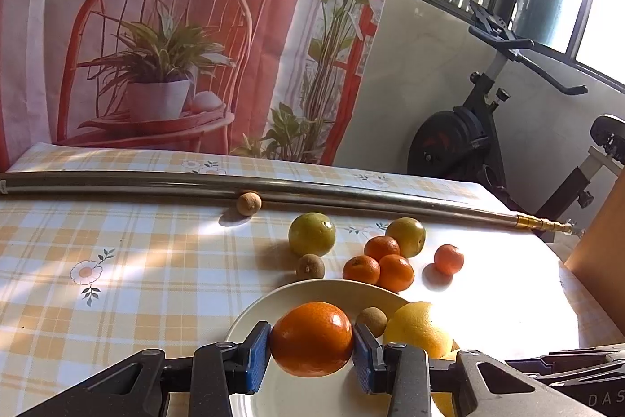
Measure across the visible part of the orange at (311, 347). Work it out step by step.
Physical size ≈ 3.2 cm
Edge pixels: (311, 301), (311, 377)
Apparent size = 377 − 301 = 76 px
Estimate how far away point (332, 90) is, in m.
0.945
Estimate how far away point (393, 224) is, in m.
0.371
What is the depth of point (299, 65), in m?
0.803
